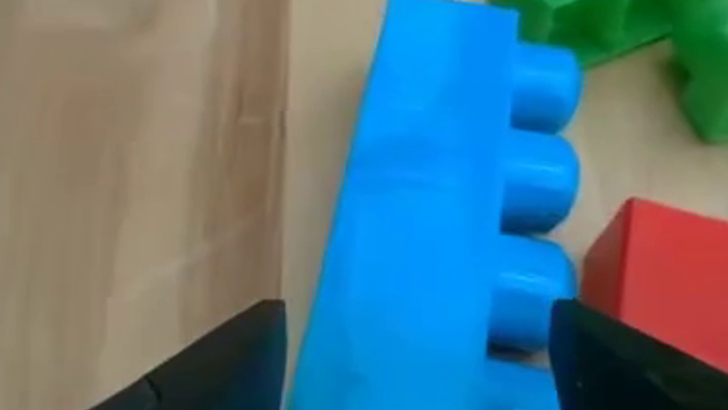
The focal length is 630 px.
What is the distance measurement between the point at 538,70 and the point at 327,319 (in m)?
0.090

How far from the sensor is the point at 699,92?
192 millimetres

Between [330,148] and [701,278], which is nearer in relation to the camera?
[701,278]

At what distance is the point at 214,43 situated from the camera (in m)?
0.214

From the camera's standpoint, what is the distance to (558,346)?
101mm

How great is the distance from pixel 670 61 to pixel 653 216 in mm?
92

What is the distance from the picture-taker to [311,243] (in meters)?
0.177

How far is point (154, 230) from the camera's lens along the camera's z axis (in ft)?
0.585

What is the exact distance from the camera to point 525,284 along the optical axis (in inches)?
5.48

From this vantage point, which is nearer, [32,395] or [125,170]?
[32,395]

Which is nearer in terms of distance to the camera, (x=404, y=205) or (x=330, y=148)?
(x=404, y=205)

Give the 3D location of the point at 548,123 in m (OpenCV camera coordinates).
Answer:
(0.050, -0.022, 0.171)

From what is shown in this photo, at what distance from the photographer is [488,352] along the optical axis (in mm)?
147

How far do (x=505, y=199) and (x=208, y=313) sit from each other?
0.083 m

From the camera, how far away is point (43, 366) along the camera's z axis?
6.24 inches

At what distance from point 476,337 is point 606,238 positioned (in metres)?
0.047

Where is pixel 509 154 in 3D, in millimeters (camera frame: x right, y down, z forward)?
(36, -12, 155)

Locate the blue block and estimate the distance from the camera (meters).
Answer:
[431,232], 0.142 meters
